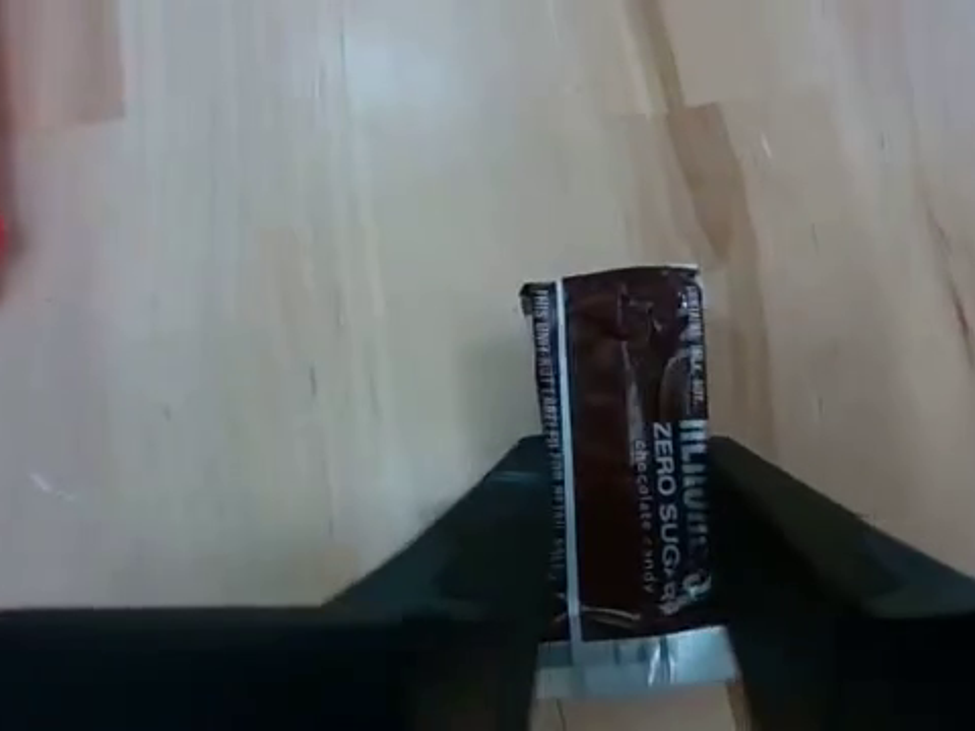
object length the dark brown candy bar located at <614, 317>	46 mm
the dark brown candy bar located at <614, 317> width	20 mm
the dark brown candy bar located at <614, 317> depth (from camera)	84 mm
